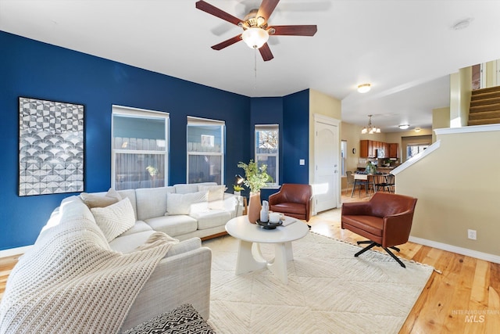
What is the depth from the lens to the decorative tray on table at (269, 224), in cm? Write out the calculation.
Edge pixels: (256, 222), (282, 224)
Physical size parallel to the image plane ≈ 28.6 cm
Size in the image = √((282 − 256)² + (224 − 222)²) = 26 px
Focal length ≈ 210 px
Depth = focal length × physical size / size in the image = 210 × 28.6 / 26 = 231.0 cm
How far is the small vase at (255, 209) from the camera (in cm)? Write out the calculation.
Edge pixels: (255, 192), (253, 223)
Physical size parallel to the image plane ≈ 37.0 cm
Size in the image = √((255 − 253)² + (223 − 192)²) = 31 px
Depth = focal length × physical size / size in the image = 210 × 37.0 / 31 = 250.6 cm
